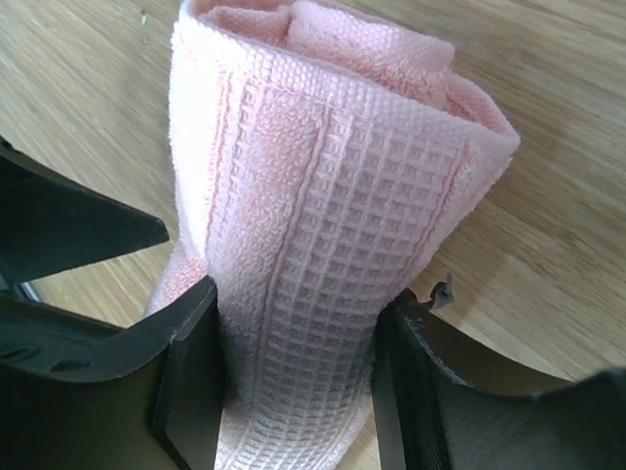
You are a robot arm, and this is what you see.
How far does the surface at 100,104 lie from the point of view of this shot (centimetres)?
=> That's 30.1 centimetres.
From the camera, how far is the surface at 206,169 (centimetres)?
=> Looks like 10.4 centimetres.
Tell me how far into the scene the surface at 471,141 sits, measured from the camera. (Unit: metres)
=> Close to 0.092 metres.
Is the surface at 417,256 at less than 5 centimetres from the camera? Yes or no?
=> No
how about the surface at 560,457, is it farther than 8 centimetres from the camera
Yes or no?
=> No
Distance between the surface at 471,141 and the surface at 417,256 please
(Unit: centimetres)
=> About 2.9 centimetres.
